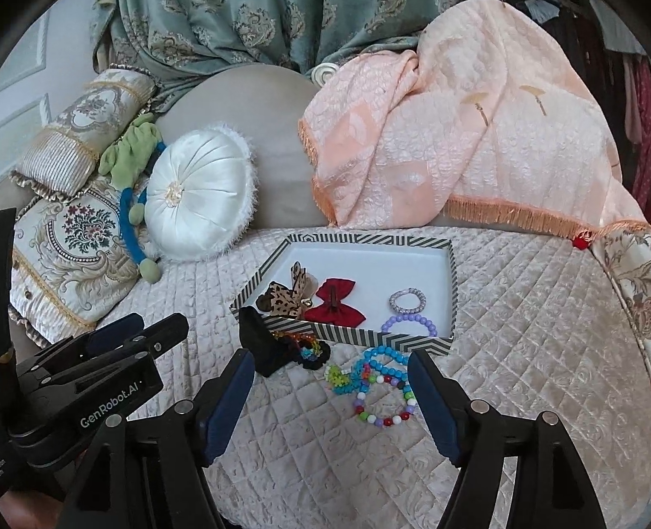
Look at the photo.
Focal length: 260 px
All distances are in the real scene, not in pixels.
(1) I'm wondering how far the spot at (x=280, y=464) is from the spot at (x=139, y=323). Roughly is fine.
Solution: Roughly 198 millimetres.
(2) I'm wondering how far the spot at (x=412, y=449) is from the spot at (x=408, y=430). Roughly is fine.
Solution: Roughly 22 millimetres.
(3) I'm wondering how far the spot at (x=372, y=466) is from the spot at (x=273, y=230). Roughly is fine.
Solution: Roughly 627 millimetres.
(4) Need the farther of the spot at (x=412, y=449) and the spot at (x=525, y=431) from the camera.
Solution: The spot at (x=412, y=449) is the farther one.
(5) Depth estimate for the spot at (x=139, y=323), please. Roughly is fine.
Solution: About 169 millimetres.
